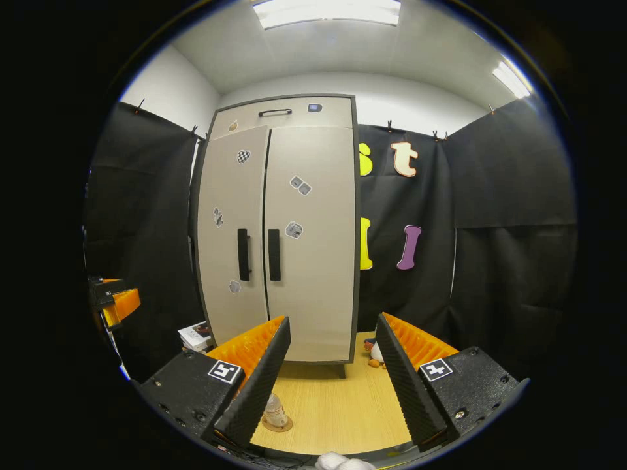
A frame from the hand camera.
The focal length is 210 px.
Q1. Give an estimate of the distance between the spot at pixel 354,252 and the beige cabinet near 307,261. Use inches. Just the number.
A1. 1.2

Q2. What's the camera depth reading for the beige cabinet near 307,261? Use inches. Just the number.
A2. 4.9

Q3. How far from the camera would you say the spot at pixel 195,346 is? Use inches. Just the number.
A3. 5.2

